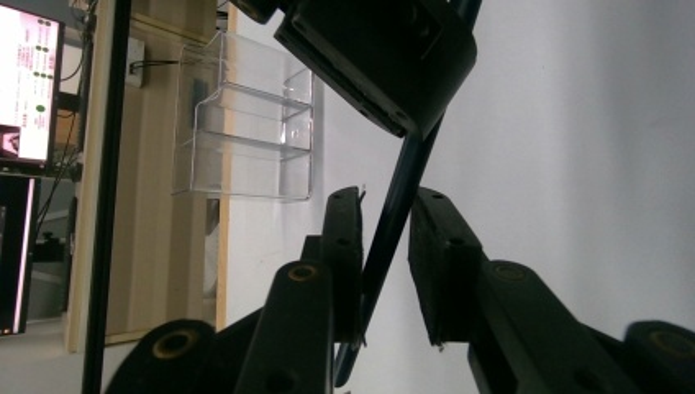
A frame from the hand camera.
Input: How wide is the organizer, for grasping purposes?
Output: 4.5 inches
